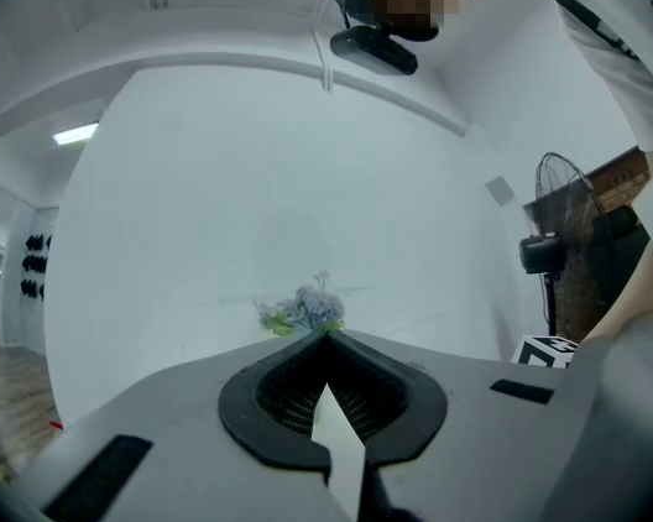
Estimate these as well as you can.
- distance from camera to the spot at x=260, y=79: 0.599 metres.
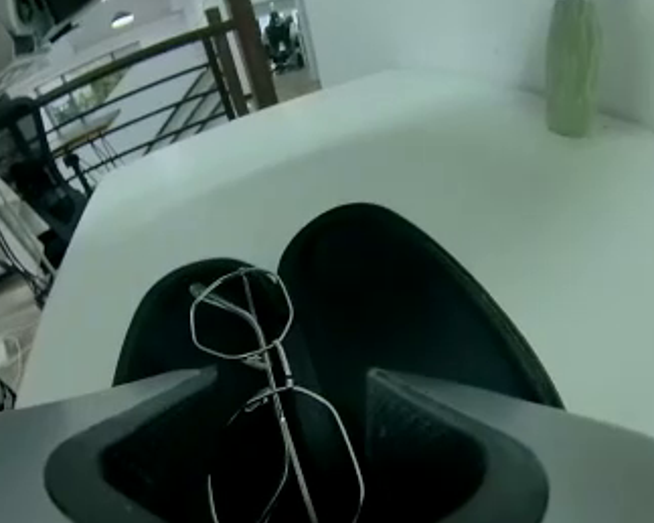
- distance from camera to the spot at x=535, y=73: 0.325 metres.
